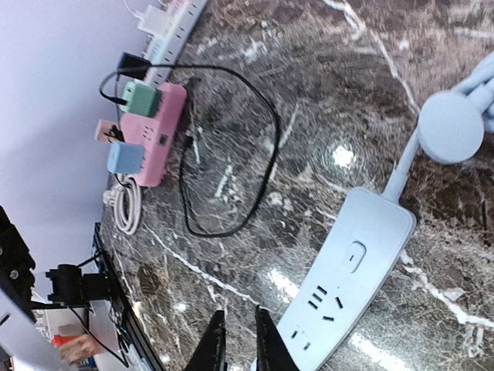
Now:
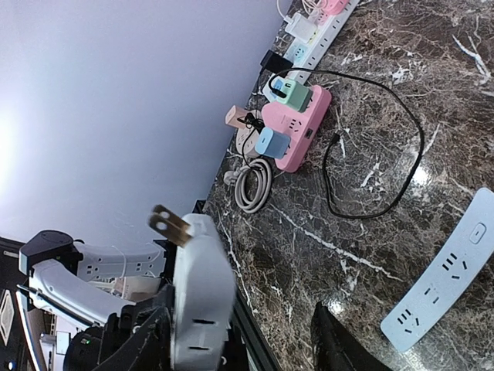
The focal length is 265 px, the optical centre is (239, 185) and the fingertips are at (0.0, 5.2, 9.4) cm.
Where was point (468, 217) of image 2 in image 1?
[336, 236]
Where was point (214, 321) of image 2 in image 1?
out of view
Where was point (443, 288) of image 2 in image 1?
[314, 332]
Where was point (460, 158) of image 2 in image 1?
[328, 144]
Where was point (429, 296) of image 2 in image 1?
[297, 341]
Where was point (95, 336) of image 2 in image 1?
out of view
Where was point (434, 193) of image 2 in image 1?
[298, 198]
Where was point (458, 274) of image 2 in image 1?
[331, 315]
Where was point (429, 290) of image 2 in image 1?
[296, 333]
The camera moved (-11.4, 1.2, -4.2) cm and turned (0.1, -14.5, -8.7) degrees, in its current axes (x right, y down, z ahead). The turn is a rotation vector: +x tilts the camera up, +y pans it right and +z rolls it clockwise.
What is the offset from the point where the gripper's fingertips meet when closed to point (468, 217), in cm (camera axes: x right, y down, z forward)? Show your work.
Same point in image 1: (336, 236)
Lens distortion: too large to triangulate
Estimated depth: about 17.3 cm
Right of the camera: about 20.3 cm
Down from the camera: about 2.8 cm
Offset = (right, down, depth) - fingertips = (20.3, 2.8, 17.3) - (0.0, 5.2, 9.4) = (20.3, -2.4, 7.9) cm
If I closed now, would that point be between the fingertips? no
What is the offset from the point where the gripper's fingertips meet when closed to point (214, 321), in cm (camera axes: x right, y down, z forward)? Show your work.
Same point in image 1: out of view, so can't triangulate
Estimated depth: about 9.1 cm
Right of the camera: about -0.9 cm
Down from the camera: about 5.1 cm
Offset = (right, down, depth) - fingertips = (-0.9, 5.1, 9.1) - (0.0, 5.2, 9.4) = (-0.9, -0.1, -0.3) cm
If I closed now, would that point be between the fingertips? yes
